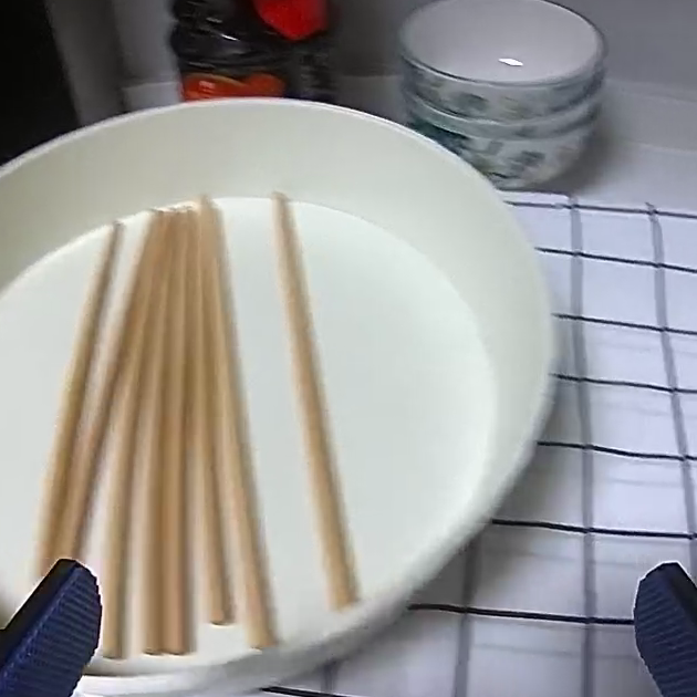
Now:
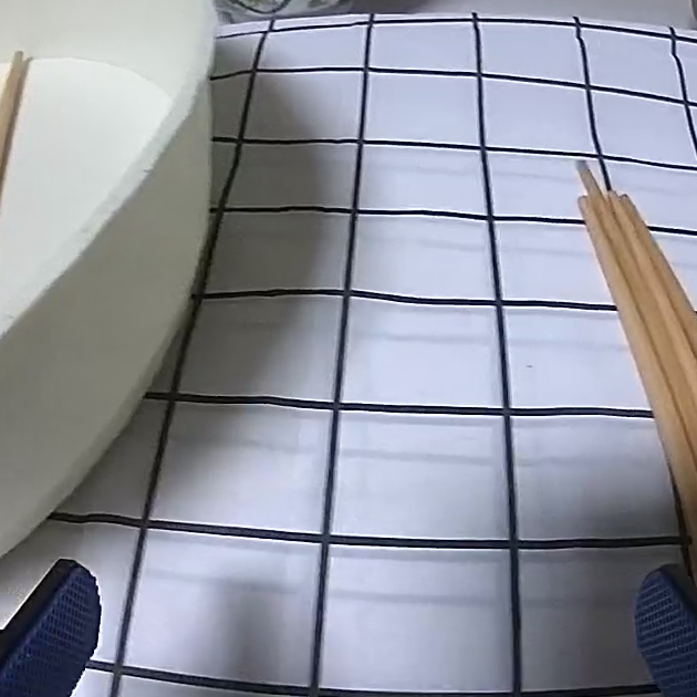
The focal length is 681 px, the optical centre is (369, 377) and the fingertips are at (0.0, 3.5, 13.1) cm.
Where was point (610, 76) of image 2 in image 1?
out of view
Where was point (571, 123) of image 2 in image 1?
out of view
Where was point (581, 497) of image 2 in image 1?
out of view
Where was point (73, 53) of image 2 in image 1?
[333, 205]
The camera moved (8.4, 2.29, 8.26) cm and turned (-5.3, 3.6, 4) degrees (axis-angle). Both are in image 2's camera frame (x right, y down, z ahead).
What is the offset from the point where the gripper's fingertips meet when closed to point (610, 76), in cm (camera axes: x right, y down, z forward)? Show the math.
Match in image 1: out of view, so can't triangulate
Depth by eye ≈ 26.3 cm
Right of the camera ≈ 10.5 cm
Down from the camera ≈ -13.1 cm
From the fingertips = (right, down, depth) - fingertips = (10.5, -13.1, 26.3) - (0.0, 3.5, 13.1) = (10.5, -16.6, 13.2) cm
Would the fingertips close on that exact spot? no
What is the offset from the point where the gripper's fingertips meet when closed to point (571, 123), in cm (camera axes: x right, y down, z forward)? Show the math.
Match in image 1: out of view, so can't triangulate
Depth by eye ≈ 25.7 cm
Right of the camera ≈ 8.3 cm
Down from the camera ≈ -10.5 cm
From the fingertips = (right, down, depth) - fingertips = (8.3, -10.5, 25.7) - (0.0, 3.5, 13.1) = (8.3, -14.0, 12.6) cm
Would the fingertips close on that exact spot? no
